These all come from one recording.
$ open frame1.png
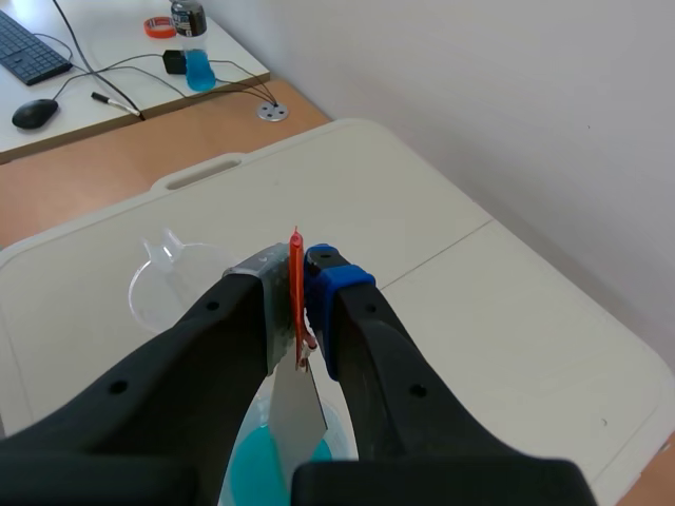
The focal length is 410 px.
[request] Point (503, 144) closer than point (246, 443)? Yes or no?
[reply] no
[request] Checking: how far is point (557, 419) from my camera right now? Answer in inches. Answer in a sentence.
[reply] The distance between the lens and point (557, 419) is 15.2 inches.
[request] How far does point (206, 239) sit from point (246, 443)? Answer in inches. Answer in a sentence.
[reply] Point (206, 239) lies at a distance from point (246, 443) of about 9.3 inches.
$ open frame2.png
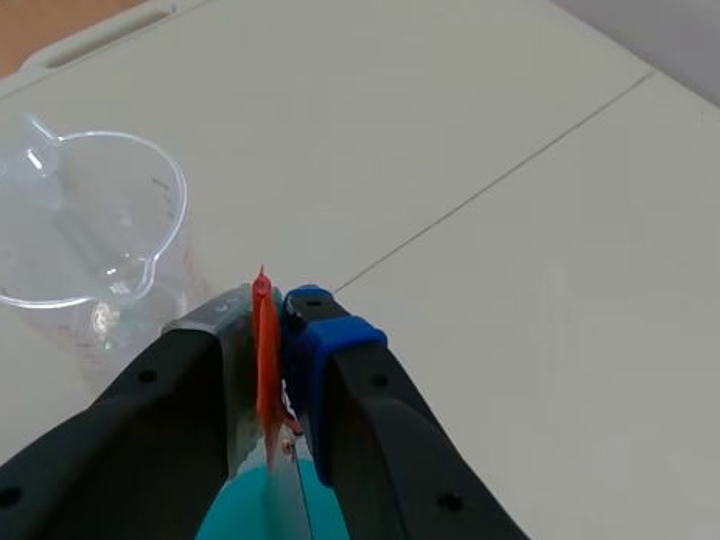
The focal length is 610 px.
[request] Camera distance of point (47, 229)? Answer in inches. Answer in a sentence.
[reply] Point (47, 229) lies at roughly 11.3 inches from the camera.
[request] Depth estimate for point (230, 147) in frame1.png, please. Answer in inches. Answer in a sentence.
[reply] Point (230, 147) in frame1.png is at a depth of 35.2 inches.
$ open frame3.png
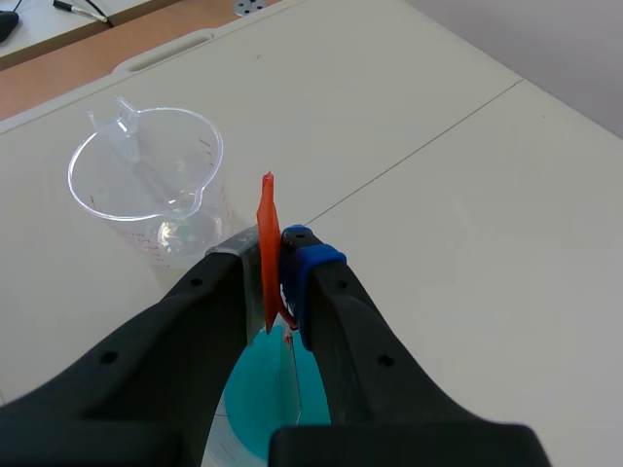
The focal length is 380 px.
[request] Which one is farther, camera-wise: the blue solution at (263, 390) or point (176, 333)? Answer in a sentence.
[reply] Ranking the blue solution at (263, 390) and point (176, 333) by depth, the farther comes out as the blue solution at (263, 390).
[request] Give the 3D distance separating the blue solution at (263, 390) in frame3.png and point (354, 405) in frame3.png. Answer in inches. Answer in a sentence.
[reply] From the blue solution at (263, 390) in frame3.png to point (354, 405) in frame3.png it is 7.5 inches.
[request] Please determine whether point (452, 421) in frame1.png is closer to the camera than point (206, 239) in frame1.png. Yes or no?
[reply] yes
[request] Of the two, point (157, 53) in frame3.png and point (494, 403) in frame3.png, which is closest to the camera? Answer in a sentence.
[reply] Out of point (157, 53) in frame3.png and point (494, 403) in frame3.png, closest to the camera is point (494, 403) in frame3.png.
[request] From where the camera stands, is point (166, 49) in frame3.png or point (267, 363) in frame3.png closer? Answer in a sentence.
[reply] Comparing how far point (166, 49) in frame3.png and point (267, 363) in frame3.png are from the camera, the nearer is point (267, 363) in frame3.png.
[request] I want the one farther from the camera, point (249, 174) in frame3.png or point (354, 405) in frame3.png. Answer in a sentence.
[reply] Of point (249, 174) in frame3.png and point (354, 405) in frame3.png, the one with the larger depth is point (249, 174) in frame3.png.
